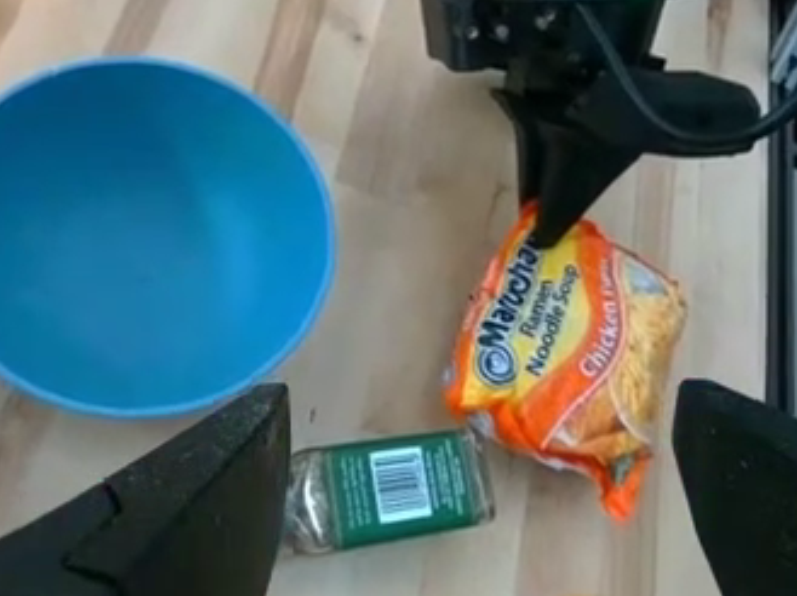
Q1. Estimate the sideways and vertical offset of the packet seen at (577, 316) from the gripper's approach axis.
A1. It's 69mm right and 95mm down in the gripper's frame.

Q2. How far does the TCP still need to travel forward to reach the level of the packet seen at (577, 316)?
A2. Around 260mm to go.

